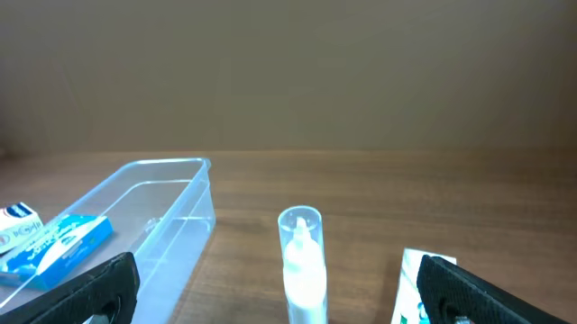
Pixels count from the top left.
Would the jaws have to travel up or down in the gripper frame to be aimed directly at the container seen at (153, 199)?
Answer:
down
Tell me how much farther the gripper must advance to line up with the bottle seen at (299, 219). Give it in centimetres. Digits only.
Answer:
8.9
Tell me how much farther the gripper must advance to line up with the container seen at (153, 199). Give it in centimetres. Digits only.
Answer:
29.2
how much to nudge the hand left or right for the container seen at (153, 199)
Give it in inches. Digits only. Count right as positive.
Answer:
-7.7
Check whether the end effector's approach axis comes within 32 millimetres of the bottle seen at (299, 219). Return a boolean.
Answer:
false
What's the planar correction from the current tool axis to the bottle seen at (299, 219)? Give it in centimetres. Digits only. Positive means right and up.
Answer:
[0.9, -4.4]
